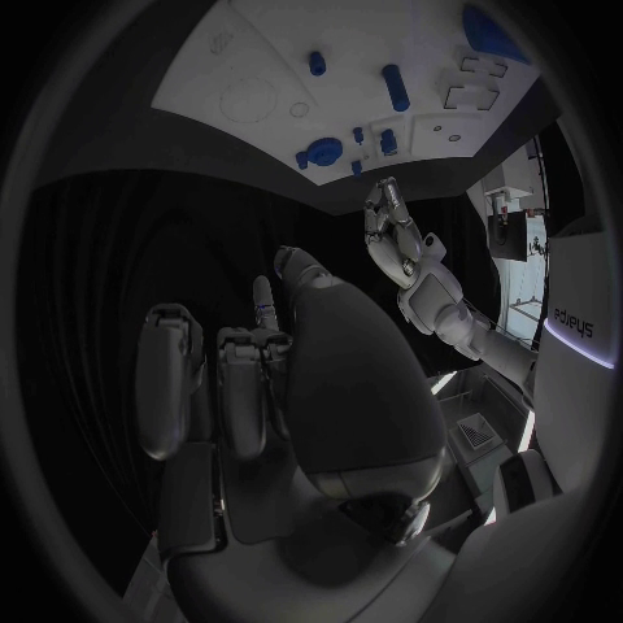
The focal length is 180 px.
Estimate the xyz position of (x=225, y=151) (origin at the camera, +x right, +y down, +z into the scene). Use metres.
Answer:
(-0.125, -0.194, 0.203)

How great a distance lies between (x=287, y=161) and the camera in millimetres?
272

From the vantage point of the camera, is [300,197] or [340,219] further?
[340,219]

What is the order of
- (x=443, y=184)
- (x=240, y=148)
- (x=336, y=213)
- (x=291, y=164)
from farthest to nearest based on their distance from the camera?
(x=336, y=213) → (x=443, y=184) → (x=291, y=164) → (x=240, y=148)

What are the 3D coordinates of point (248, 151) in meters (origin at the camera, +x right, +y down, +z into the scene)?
(-0.093, -0.202, 0.220)

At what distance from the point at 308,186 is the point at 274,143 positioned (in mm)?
222

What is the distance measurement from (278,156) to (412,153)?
258 millimetres

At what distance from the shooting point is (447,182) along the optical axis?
38.6cm

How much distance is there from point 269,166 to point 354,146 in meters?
0.162

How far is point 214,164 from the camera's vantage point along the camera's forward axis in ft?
0.734

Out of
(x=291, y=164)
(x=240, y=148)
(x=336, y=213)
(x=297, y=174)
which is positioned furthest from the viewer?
(x=336, y=213)

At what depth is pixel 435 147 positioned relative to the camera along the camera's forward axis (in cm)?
21.7

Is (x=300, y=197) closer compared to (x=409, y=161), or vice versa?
(x=409, y=161)

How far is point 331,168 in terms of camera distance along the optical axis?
0.327 meters

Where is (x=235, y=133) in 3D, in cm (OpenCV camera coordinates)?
(-9.5, -18.7, 17.0)

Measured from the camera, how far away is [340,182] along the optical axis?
41.6 cm

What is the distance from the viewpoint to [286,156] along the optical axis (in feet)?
0.838

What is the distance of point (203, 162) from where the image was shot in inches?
8.19

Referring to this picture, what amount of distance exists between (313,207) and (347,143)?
0.413 metres

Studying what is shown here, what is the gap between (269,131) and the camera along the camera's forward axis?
0.186 metres

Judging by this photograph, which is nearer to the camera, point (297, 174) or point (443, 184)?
point (297, 174)

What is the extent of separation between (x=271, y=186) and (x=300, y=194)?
0.120 metres

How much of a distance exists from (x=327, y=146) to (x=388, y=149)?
0.095 metres
